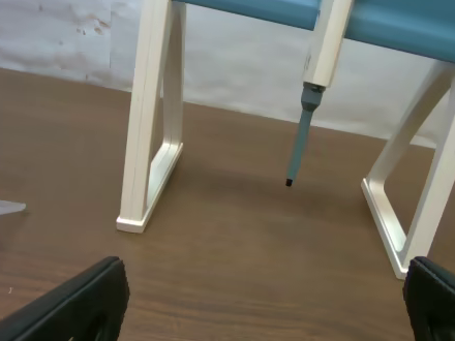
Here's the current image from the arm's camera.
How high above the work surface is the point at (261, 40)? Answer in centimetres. 13.3
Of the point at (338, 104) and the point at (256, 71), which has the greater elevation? point at (256, 71)
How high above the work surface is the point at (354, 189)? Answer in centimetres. 0.0
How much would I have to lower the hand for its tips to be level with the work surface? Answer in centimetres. 17.7
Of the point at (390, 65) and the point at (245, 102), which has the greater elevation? point at (390, 65)
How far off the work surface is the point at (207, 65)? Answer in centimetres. 7.2
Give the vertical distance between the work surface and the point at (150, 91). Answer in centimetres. 13.3
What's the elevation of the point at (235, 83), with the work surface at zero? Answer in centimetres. 5.0
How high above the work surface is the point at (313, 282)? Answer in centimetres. 0.0
